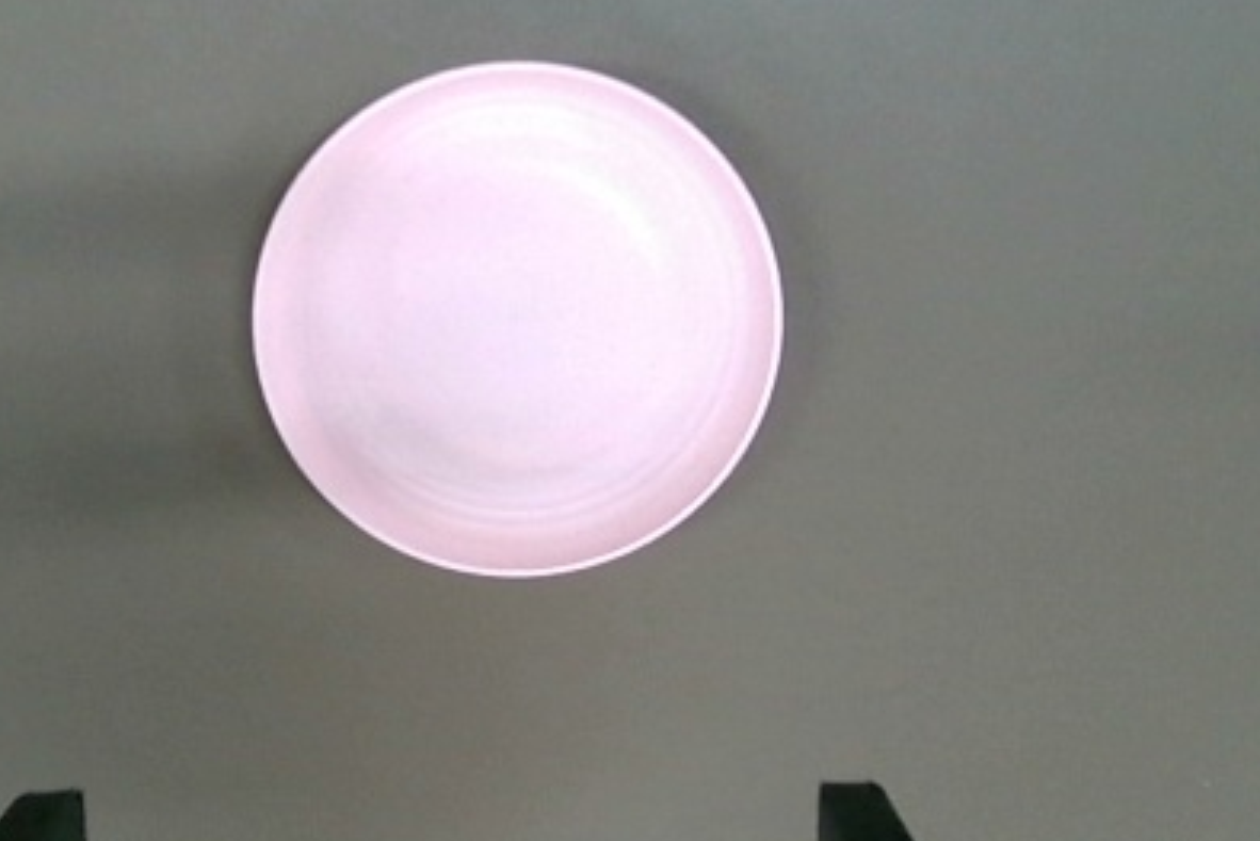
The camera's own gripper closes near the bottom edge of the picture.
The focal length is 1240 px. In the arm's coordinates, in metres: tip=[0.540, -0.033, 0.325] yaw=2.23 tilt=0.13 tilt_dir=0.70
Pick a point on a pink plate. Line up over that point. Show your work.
Pink plate: at (516, 318)
Spot straight below the gripper: (493, 305)
Error right in the image: about 0.009 m
Error up in the image: about -0.005 m
Image right, in the arm's axes = (cos(yaw), sin(yaw)) = (cos(2.23), sin(2.23)) = (-0.612, 0.790)
Image up, in the arm's axes = (-sin(yaw), cos(yaw)) = (-0.790, -0.612)
Move = error right * image right + error up * image up = 0.009 * (-0.612, 0.790) + (-0.005) * (-0.790, -0.612) = (-0.002, 0.010) m
Target = tip + move = (0.540, -0.033) + (-0.002, 0.010) = (0.538, -0.023) m
Distance to move = sqrt((-0.002)^2 + 0.010^2) = 0.010 m
Already lined up (within 0.02 m)? 0.010 < 0.02, so yes
